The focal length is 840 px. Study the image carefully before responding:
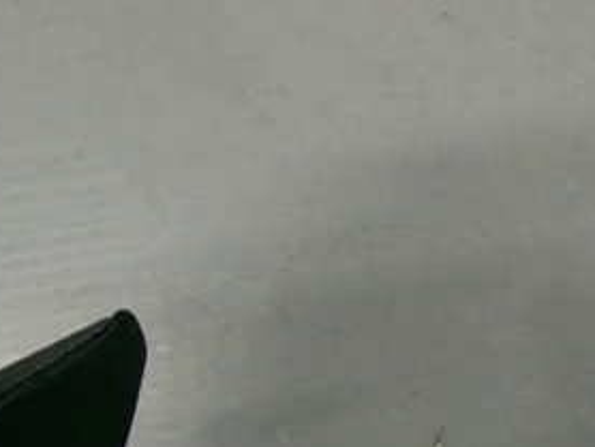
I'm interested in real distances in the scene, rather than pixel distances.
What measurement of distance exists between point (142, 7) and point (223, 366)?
0.108 meters

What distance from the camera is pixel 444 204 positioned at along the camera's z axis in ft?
0.777

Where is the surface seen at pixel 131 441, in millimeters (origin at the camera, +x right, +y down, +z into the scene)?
(-41, 55, 215)

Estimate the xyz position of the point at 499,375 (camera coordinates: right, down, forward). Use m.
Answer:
(0.055, 0.041, 0.222)

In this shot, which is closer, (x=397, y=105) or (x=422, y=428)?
(x=422, y=428)

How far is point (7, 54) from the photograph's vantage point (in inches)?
9.69

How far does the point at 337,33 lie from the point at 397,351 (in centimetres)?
9.7

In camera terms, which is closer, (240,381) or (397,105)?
(240,381)

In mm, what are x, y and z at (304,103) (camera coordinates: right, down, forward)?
(3, -35, 245)

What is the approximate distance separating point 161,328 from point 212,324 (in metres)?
0.013

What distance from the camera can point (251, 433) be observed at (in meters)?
0.216

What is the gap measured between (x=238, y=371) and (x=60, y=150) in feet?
0.254

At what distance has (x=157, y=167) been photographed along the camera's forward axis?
237 mm

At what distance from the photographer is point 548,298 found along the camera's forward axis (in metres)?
0.229

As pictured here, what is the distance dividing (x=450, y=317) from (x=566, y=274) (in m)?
0.037

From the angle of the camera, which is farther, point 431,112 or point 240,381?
point 431,112

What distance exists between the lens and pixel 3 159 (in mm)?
237

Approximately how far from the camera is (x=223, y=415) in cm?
21.7

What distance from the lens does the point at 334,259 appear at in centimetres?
23.1

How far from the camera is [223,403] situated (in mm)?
218

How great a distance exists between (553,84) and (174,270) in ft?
0.411
